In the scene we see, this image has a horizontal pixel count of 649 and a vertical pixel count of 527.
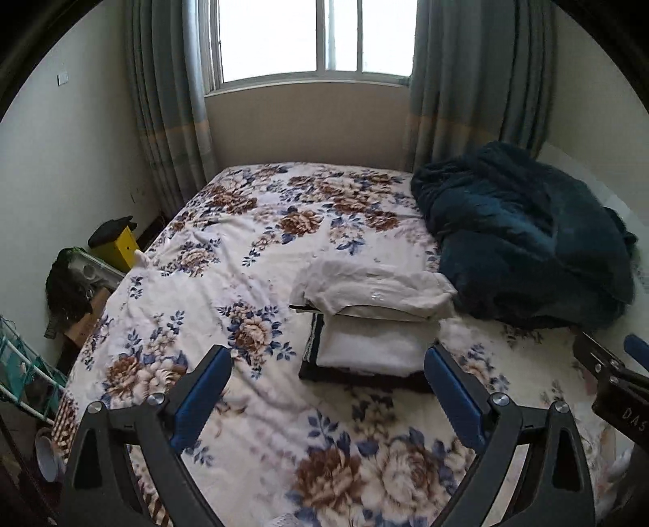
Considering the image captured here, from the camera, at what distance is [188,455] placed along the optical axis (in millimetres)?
356

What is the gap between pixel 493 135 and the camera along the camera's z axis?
1145 millimetres

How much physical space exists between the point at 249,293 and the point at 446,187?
2.470ft

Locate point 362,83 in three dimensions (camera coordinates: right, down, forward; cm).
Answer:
(17.9, -111.0, 113.1)

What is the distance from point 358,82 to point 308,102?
33.1 cm

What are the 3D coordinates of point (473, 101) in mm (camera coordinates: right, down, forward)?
(838, -1012, 1021)

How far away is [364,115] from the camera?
126.8cm

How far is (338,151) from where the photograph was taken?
57.20 inches

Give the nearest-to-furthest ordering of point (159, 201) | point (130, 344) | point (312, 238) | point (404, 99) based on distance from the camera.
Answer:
1. point (130, 344)
2. point (312, 238)
3. point (404, 99)
4. point (159, 201)

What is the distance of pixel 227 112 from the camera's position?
4.188 feet

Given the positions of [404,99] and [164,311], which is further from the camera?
[404,99]

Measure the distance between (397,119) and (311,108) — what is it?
0.53 metres

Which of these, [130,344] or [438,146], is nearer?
[130,344]

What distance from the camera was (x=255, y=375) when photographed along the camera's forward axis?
505mm

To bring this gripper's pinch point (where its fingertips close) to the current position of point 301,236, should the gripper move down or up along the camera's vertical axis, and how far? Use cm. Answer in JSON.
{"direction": "up", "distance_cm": 16.3}

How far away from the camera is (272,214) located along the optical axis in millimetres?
948

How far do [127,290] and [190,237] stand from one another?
0.33m

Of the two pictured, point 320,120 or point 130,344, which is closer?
point 130,344

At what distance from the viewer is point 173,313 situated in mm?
589

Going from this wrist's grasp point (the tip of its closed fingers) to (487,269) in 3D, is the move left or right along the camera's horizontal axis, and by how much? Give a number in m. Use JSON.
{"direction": "right", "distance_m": 0.417}

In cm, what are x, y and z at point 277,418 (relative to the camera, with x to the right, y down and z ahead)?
(-11.4, 30.5, 44.6)

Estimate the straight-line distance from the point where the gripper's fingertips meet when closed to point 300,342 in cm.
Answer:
46.4

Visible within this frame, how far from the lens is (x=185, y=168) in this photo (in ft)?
4.79

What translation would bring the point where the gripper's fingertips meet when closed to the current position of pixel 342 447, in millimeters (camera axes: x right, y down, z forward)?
(21, 315, 278)

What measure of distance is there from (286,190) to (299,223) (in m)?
0.29

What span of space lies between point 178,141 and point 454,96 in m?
1.82

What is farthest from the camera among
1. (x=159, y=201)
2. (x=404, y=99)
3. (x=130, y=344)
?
(x=159, y=201)
